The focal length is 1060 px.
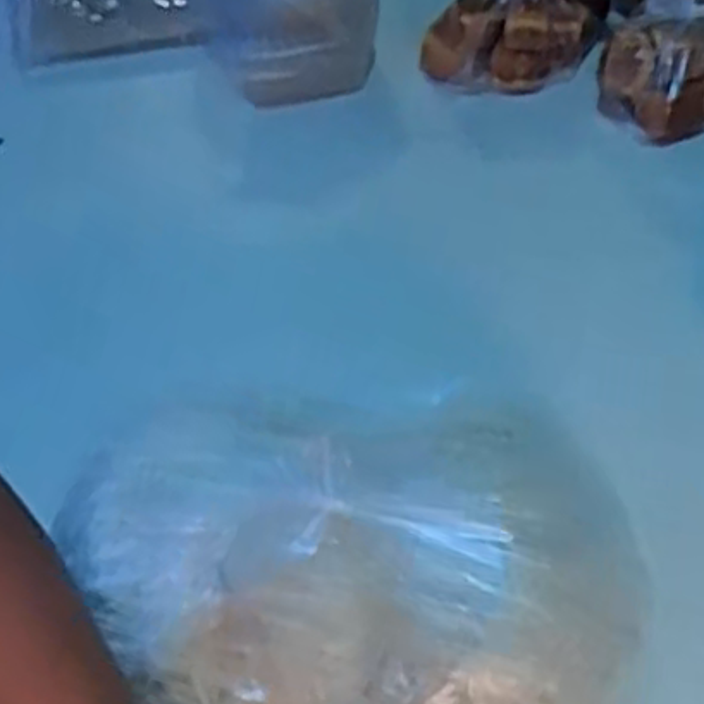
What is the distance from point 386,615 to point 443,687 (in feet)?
0.14

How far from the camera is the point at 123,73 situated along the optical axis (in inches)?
39.84

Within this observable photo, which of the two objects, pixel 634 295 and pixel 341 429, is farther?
pixel 634 295

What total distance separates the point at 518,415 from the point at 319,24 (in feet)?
1.66

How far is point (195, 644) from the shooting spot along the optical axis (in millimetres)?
505

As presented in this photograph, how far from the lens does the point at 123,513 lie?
54.2 cm

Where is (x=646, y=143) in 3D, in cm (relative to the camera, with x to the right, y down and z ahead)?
(25.5, -18.1, 89.4)

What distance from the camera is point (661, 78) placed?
86.9 cm

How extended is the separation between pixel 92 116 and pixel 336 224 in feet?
0.87

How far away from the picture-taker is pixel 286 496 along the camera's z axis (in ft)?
1.72

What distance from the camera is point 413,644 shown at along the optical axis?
50.0cm

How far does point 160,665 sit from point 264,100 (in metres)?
0.58

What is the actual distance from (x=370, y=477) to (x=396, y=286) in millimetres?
378

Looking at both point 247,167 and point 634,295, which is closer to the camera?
point 634,295

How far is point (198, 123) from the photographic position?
0.96 metres

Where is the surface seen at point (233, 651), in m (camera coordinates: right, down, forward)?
(-0.054, 0.139, 0.501)

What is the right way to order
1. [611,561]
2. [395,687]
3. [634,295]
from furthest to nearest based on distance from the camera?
[634,295]
[611,561]
[395,687]

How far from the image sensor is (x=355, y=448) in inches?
21.54

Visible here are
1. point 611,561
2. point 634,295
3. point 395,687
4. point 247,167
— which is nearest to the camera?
point 395,687

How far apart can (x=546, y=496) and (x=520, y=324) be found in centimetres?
33.9

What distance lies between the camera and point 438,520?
523 mm

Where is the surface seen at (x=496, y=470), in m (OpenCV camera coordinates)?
(0.076, 0.062, 0.553)

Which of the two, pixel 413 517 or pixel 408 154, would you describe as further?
pixel 408 154
